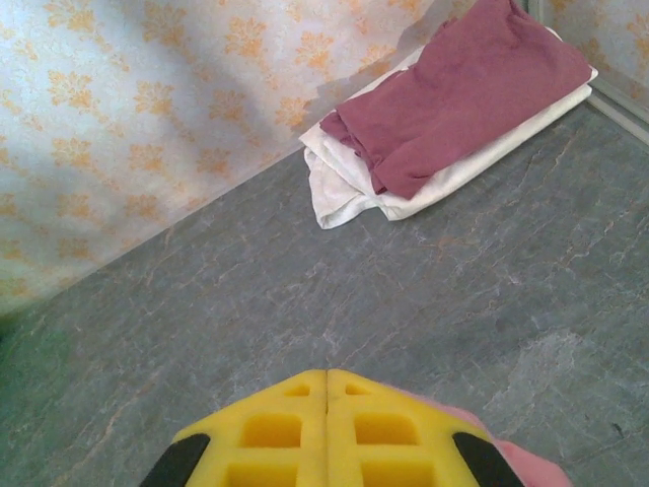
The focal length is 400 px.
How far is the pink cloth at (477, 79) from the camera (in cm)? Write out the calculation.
True span: about 23.4 cm
Endpoints: (364, 160), (547, 30)
Span in the image = sqrt((547 - 364)^2 + (160 - 30)^2) = 224 px
Depth = focal length * true span / span in the image = 400 * 23.4 / 224 = 41.8 cm
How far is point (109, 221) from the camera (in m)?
0.631
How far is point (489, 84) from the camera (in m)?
0.426
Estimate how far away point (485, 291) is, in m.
0.364
